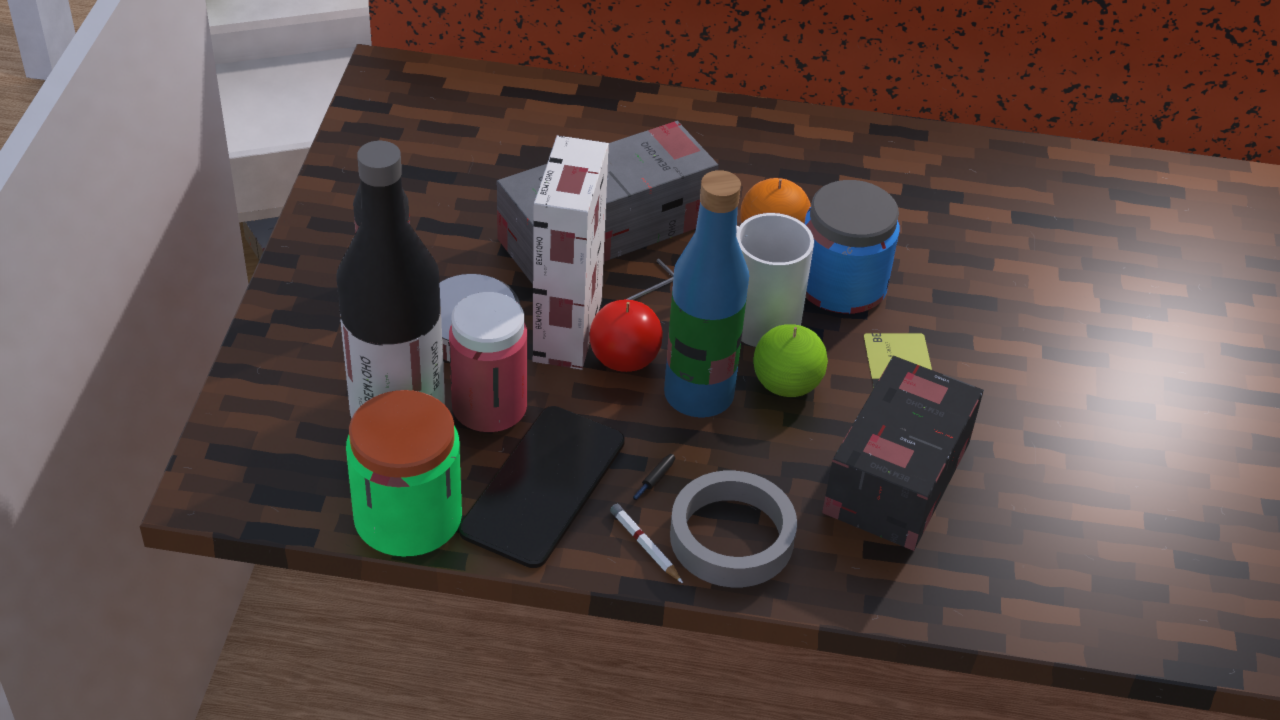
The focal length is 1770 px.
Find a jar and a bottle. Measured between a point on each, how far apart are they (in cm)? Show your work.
Jar: at (404, 473), depth ≈ 130.1 cm
Bottle: at (388, 291), depth ≈ 129.1 cm
Offset across the image ≈ 13.3 cm
Depth offset = 130.1 - 129.1 = 1.0 cm
Distance = √(offset across the image² + depth offset²) = √(13.3² + 1.0²) = 13.3 cm
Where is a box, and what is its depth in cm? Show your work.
Position in the image: (568, 250)
Edge pixels: (562, 366), (573, 138)
Size in the image = √((573 - 562)² + (366 - 138)²) = 228 px
Physical size ≈ 19.8 cm
Depth = focal length × physical size / size in the image = 1770 × 19.8 / 228 = 153.7 cm
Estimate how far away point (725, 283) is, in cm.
138.6
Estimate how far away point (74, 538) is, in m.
1.687
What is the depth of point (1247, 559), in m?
1.411
